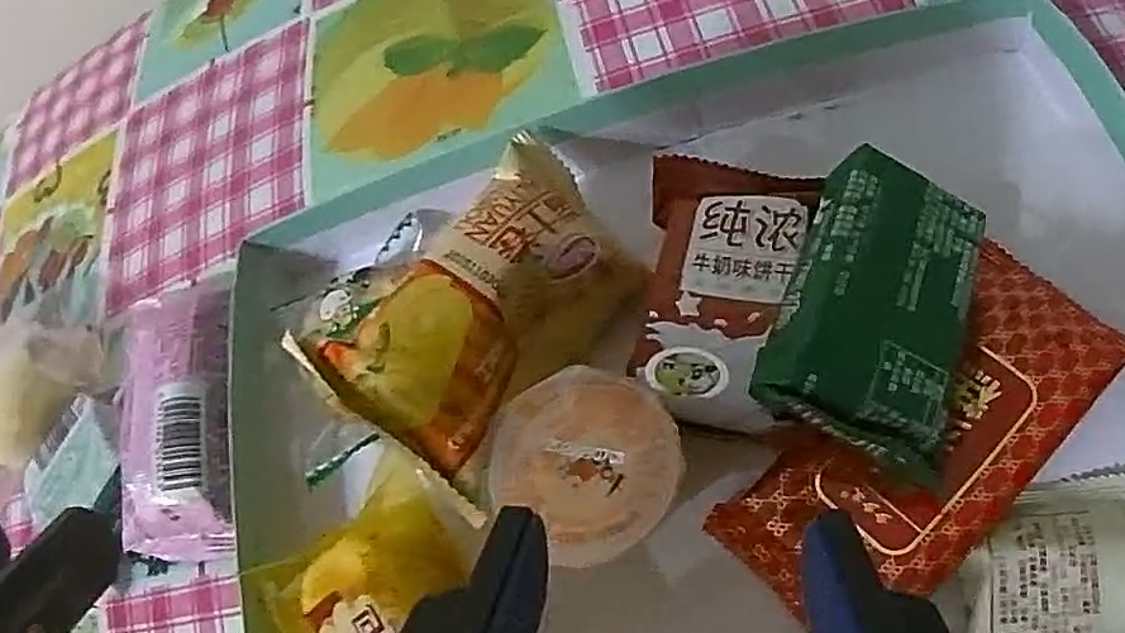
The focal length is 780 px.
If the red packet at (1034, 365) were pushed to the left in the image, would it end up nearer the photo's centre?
Yes
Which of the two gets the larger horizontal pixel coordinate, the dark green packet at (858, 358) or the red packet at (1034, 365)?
The red packet
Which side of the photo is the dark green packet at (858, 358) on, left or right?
Right
